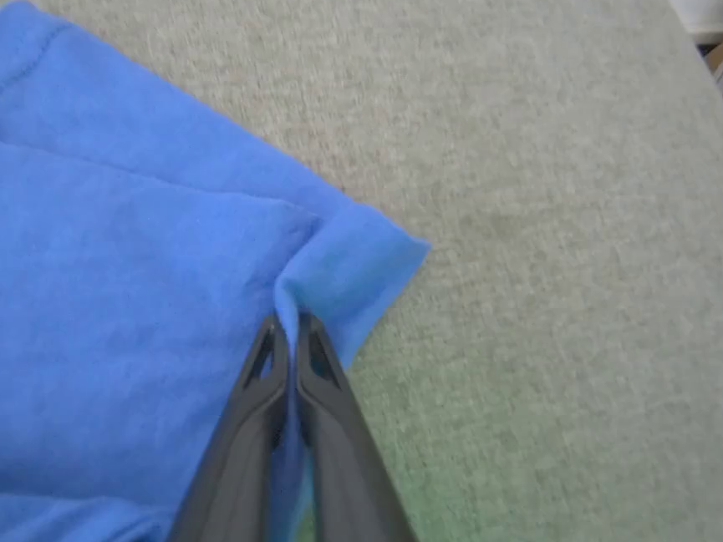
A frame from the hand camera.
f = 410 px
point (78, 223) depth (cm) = 9
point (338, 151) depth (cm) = 12
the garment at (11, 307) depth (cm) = 9
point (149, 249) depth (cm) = 10
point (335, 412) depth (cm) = 7
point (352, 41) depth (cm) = 14
